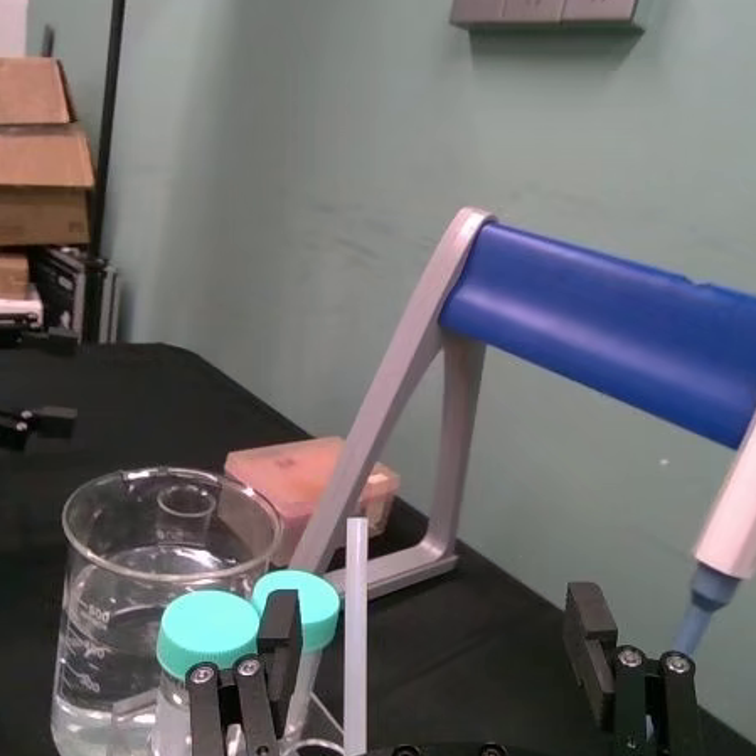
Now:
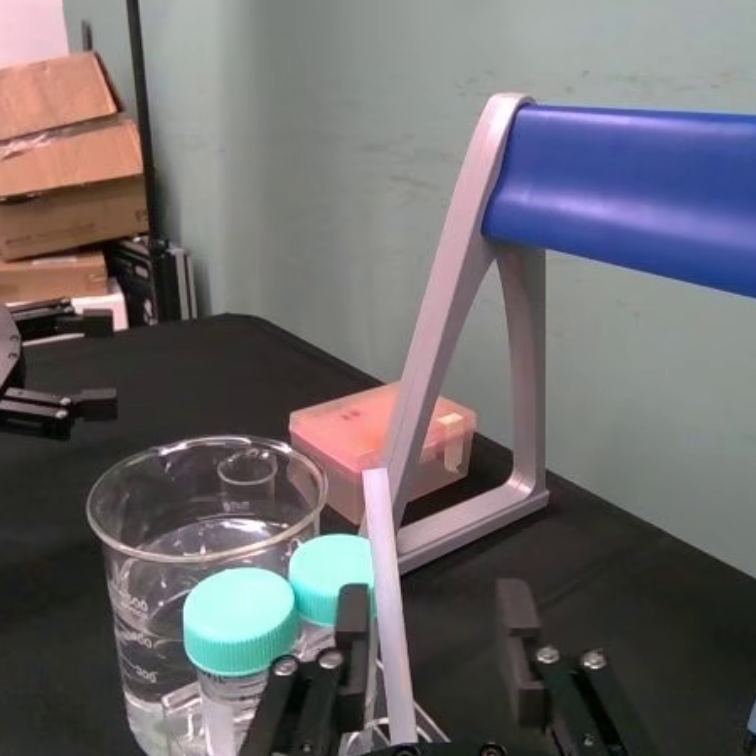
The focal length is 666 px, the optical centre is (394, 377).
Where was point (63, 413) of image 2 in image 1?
[22, 426]
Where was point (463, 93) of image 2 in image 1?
[419, 179]
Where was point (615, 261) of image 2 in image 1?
[549, 367]
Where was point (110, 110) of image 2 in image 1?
[62, 119]
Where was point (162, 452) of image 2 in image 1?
[128, 476]
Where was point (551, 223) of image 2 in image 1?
[501, 326]
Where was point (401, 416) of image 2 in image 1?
[342, 472]
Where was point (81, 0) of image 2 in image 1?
[50, 5]
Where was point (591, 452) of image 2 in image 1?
[490, 525]
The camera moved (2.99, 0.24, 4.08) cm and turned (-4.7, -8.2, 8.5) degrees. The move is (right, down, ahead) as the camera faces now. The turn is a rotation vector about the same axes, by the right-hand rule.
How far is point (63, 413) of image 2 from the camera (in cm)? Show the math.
In image 1: (22, 426)
Lens distortion: small
Without the rotation = (22, 426) rotated by (4.7, 8.2, -8.5) degrees = (146, 414)
Shift in x = 146 - 63 = 83 px
Pixels from centre = 146 - 394 = -248 px
Depth = (focal length * move right - pixels from centre * move ahead) / shift = (666 * 2.99 - (-248) * 4.08) / 83 = (1991.34 - (-1011.84)) / 83 = 3003.18 / 83 = 36.2 cm
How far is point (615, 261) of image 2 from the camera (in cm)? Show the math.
In image 1: (549, 367)
Lens distortion: small
Without the rotation = (549, 367) rotated by (4.7, 8.2, -8.5) degrees = (647, 279)
Shift in x = 647 - 615 = 32 px
Pixels from centre = 647 - 394 = 253 px
Depth = (focal length * move right - pixels from centre * move ahead) / shift = (666 * 2.99 - 253 * 4.08) / 32 = (1991.34 - 1032.24) / 32 = 959.1 / 32 = 30.0 cm
